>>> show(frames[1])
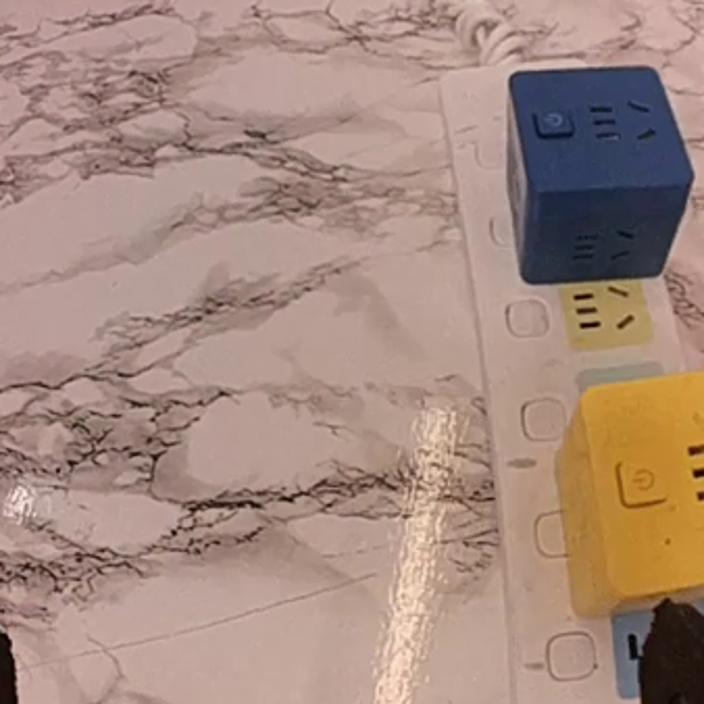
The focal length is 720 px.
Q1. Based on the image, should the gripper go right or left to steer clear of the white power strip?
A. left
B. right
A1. A. left

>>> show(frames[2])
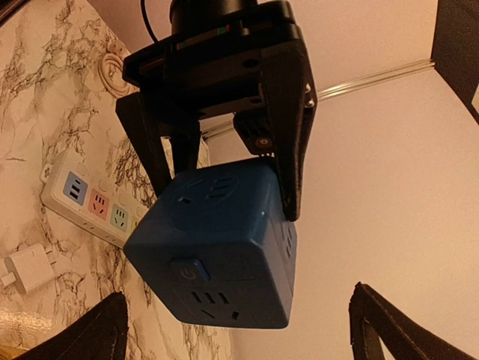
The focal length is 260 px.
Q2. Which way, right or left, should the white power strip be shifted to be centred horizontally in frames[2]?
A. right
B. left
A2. A. right

